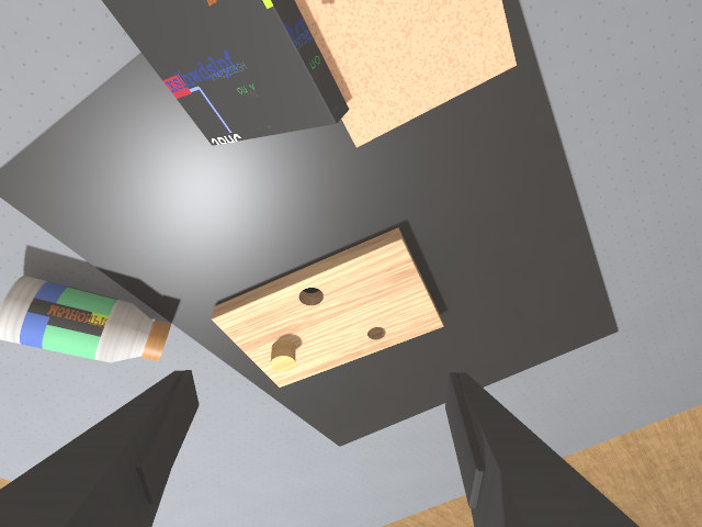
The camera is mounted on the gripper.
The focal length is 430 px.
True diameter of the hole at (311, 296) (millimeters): 20
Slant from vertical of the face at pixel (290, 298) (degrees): 90
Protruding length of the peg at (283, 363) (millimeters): 18
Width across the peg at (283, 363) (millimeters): 21
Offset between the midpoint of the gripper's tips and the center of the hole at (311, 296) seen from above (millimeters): 126
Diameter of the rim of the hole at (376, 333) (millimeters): 16
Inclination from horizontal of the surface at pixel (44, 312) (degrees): 54
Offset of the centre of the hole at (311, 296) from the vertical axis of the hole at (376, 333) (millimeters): 72
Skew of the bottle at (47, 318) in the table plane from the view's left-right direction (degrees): 27
